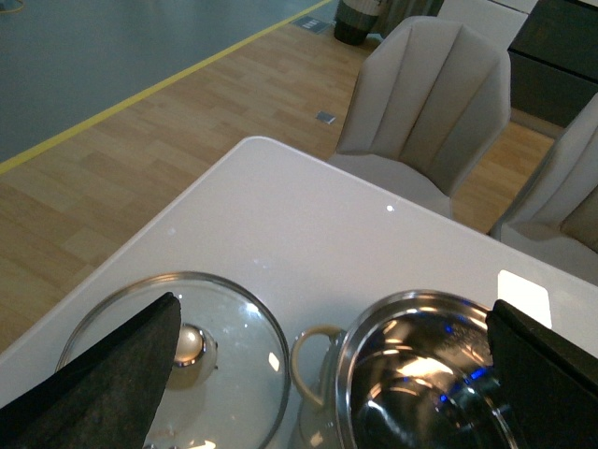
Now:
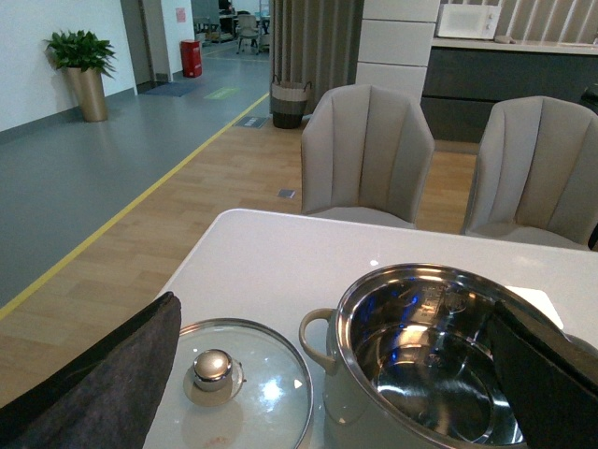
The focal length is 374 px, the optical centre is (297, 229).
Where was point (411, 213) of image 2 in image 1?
[452, 186]
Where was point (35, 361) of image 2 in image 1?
[35, 222]
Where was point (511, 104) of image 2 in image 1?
out of view
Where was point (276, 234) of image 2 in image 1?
[300, 181]
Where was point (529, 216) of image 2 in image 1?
[577, 229]
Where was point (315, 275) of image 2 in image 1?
[330, 246]
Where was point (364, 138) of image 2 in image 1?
[431, 87]
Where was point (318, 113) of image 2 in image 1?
[389, 42]
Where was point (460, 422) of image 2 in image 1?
out of view
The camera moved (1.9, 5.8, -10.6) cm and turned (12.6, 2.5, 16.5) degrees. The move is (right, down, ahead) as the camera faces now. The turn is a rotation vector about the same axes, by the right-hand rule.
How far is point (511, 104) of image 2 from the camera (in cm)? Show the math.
Match in image 1: out of view, so can't triangulate
Estimated depth ≈ 125.4 cm
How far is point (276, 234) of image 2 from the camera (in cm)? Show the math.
Match in image 1: (300, 181)
Lens distortion: small
Corrected for the turn = (300, 181) rotated by (-12.6, -2.5, -16.5) degrees = (282, 266)
Parallax in y = 266 - 234 = 32 px
Pixels from centre = 266 - 229 = 37 px
Depth = (focal length · move down - pixels from centre · move ahead) / parallax = (374 · 5.8 - 37 · (-10.6)) / 32 = (2169.2 - (-392.2)) / 32 = 2561.4 / 32 = 80.0 cm
